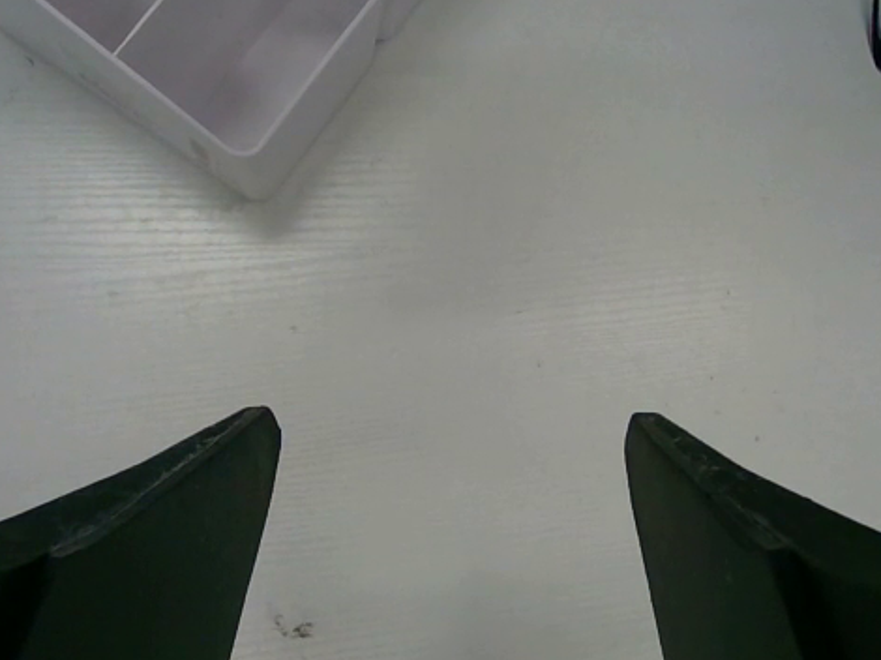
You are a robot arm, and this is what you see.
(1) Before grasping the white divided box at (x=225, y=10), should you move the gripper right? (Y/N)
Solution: N
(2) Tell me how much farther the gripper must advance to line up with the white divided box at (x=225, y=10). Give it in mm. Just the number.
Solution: 190
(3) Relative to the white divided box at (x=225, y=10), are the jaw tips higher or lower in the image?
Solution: lower
